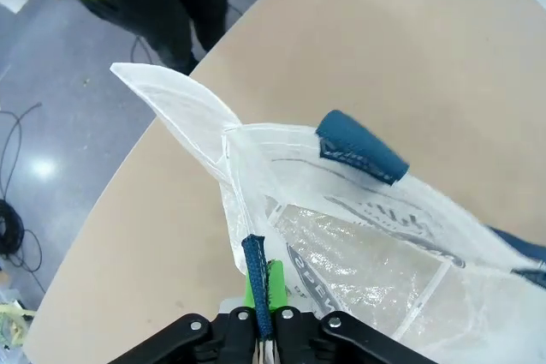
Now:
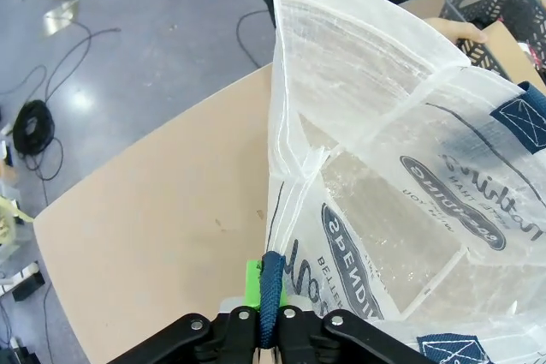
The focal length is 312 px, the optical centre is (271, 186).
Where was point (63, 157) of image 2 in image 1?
[40, 244]
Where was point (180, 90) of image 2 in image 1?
[114, 141]
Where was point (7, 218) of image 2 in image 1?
[16, 320]
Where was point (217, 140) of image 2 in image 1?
[116, 249]
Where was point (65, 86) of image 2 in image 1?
[15, 175]
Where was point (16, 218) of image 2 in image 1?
[24, 316]
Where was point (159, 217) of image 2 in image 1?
[103, 329]
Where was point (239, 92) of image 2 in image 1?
[115, 193]
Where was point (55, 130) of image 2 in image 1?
[23, 222]
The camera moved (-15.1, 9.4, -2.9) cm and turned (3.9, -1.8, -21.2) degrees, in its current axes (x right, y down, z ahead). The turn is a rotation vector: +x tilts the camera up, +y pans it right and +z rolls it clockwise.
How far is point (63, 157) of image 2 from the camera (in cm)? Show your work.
Same point in image 1: (40, 244)
Lens distortion: too large to triangulate
Depth by eye ≈ 142.6 cm
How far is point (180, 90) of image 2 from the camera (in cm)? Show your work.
Same point in image 1: (114, 141)
Lens distortion: too large to triangulate
Depth by eye ≈ 141.0 cm
